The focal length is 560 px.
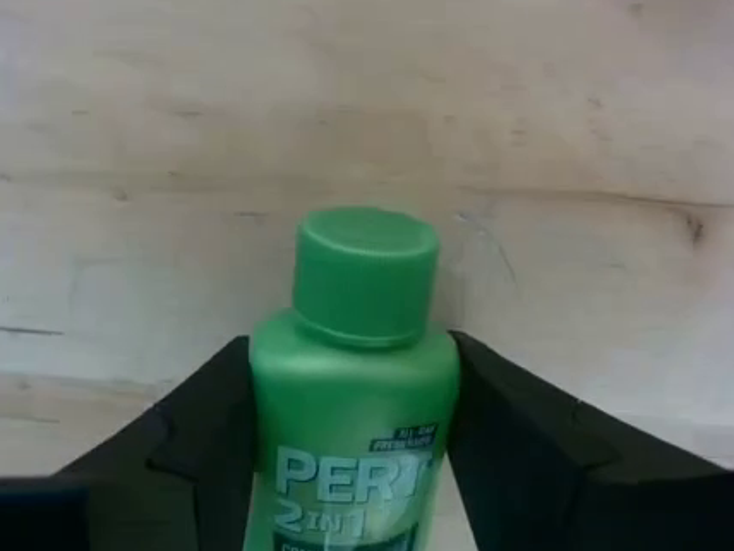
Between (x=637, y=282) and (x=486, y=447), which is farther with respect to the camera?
(x=637, y=282)

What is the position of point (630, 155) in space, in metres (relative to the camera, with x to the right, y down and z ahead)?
(0.043, -0.020, 0.096)

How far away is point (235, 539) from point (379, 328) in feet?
0.122

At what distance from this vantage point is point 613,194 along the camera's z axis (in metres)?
0.099

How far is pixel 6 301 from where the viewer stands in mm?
106

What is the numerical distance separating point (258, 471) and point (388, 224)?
0.045 m

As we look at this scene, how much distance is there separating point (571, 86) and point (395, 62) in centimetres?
2.8

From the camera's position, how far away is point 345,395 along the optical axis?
3.18 inches

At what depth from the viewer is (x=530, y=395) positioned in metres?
0.080

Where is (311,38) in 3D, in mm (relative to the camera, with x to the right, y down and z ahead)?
(-9, -38, 88)

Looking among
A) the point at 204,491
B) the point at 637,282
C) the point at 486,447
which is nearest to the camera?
the point at 204,491

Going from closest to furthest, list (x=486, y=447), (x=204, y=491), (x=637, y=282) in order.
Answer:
(x=204, y=491), (x=486, y=447), (x=637, y=282)

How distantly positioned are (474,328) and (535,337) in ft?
0.038

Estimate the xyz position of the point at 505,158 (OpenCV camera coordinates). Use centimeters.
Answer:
(2.3, -2.0, 9.6)

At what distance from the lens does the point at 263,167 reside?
0.315ft

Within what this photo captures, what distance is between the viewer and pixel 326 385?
0.263 feet

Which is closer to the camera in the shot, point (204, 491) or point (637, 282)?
point (204, 491)

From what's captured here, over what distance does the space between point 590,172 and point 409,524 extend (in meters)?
0.066

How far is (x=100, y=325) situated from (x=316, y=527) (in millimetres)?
58

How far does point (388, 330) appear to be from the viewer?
3.27 inches

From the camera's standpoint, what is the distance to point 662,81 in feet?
0.301

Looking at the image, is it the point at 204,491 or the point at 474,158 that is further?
the point at 474,158

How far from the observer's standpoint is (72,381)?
114mm
